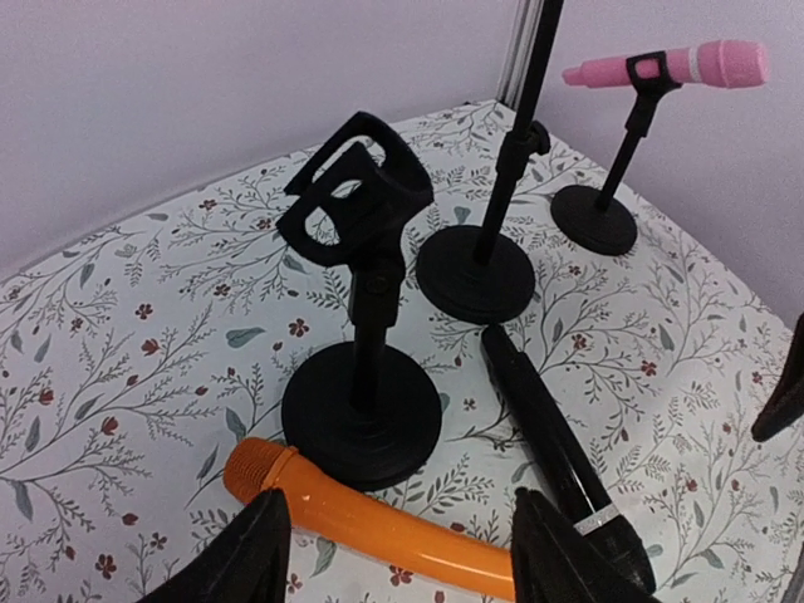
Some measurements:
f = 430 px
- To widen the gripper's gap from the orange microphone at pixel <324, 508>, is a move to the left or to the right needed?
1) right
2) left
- 1
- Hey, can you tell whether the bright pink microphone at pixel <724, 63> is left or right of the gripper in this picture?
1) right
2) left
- 1
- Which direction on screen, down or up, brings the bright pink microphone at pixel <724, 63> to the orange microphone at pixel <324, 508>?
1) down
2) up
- 1
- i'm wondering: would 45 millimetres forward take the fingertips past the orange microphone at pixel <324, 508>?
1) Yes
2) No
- 2
